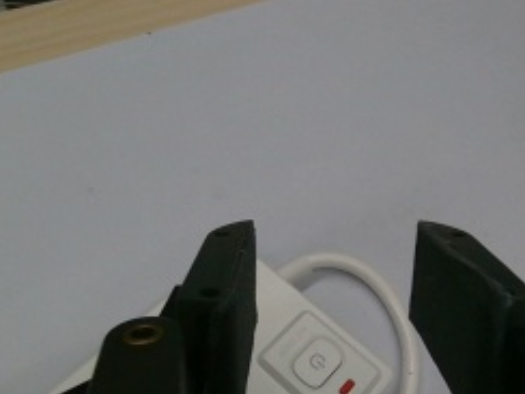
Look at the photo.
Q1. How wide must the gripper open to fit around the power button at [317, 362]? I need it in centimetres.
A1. 1.2 cm

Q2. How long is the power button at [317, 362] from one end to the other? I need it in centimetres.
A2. 1.7 cm

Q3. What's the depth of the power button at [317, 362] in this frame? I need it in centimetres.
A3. 17.0 cm

